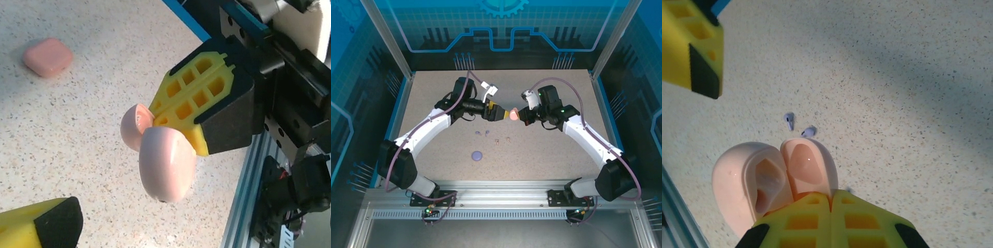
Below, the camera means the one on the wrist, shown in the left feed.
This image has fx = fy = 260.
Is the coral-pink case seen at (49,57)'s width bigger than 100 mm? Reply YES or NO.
NO.
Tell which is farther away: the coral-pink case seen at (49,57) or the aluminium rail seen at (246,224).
The aluminium rail.
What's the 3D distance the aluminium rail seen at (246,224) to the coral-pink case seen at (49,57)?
408 mm.
